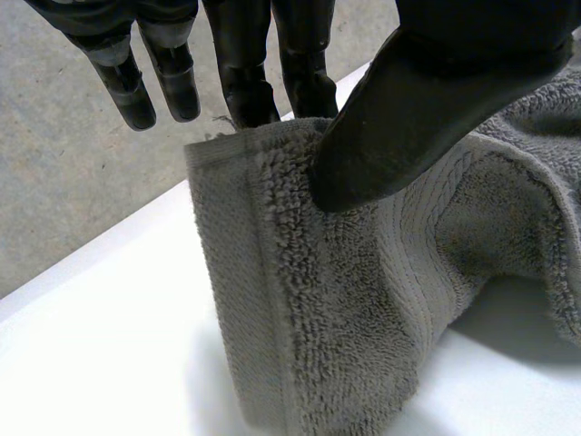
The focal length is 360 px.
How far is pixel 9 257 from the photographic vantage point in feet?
1.943

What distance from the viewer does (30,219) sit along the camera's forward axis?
0.597m

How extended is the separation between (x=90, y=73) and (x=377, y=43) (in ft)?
2.249

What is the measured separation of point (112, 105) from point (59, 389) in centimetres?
46.9

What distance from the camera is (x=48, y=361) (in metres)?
0.403

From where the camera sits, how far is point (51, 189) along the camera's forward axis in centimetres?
60.5

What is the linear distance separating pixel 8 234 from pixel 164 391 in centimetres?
46.3

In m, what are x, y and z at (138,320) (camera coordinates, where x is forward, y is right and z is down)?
(0.408, -0.176, 0.114)

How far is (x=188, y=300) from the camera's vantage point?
0.408 metres

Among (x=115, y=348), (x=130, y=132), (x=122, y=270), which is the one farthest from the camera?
(x=130, y=132)

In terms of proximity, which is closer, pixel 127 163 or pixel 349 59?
pixel 127 163

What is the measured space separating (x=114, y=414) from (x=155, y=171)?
0.474 metres

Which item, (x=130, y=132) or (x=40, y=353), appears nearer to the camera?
(x=40, y=353)

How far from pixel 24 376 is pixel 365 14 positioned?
3.198 feet

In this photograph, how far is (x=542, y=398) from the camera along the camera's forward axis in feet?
0.679

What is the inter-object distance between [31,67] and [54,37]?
0.201 ft

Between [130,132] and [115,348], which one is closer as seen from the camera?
[115,348]

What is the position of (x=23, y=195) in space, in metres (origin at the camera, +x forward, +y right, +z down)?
(0.585, -0.445, -0.042)

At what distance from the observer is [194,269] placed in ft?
1.475

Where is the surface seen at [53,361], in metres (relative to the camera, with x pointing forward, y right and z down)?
(0.399, -0.270, 0.160)

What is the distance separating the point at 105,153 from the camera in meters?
0.638

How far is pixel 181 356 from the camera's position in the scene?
13.61 inches

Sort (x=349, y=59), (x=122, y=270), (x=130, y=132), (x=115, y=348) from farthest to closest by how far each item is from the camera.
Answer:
(x=349, y=59) > (x=130, y=132) > (x=122, y=270) > (x=115, y=348)
